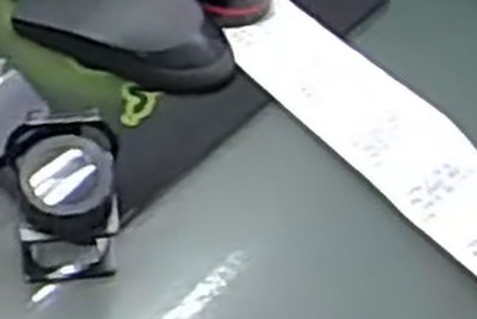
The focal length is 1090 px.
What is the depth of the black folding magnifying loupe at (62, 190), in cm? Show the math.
Opposite edges: (60, 116), (60, 284)
True span ≈ 7.0 cm
Apparent span = 284 - 116 = 168 px
Depth = focal length · true span / apparent span = 1090 · 7.0 / 168 = 45.4 cm
